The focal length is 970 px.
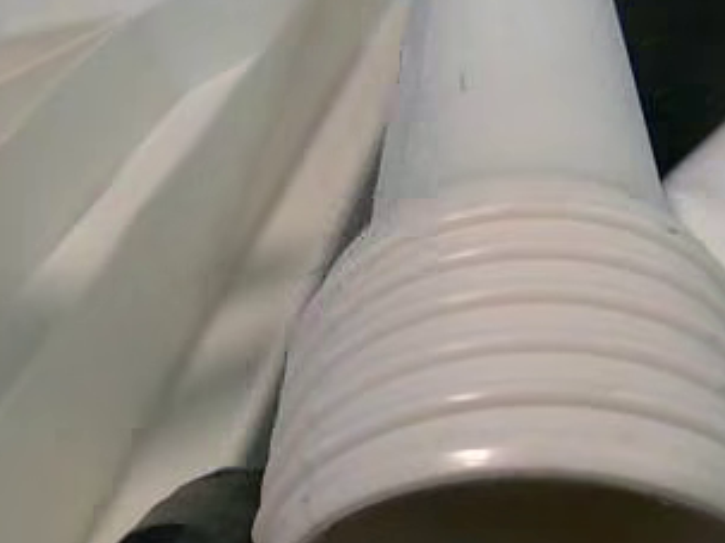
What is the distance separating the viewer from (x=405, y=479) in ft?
0.21

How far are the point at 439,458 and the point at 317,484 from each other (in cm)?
1.2

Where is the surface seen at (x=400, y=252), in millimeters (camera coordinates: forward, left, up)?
(76, -3, 1)

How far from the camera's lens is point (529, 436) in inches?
2.42

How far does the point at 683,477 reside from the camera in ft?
0.21

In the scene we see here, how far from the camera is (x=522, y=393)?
0.06 m

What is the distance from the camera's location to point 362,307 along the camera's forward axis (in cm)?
7.5

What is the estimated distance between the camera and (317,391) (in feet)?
0.25

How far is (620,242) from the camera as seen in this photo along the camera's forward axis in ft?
0.23

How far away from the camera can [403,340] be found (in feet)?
0.23

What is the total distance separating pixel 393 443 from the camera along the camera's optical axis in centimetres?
6.6

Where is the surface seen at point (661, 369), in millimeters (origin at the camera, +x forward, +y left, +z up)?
(66, -21, -7)

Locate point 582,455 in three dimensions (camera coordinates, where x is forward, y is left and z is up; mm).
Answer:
(61, -14, -12)

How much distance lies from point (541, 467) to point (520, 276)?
0.02 meters
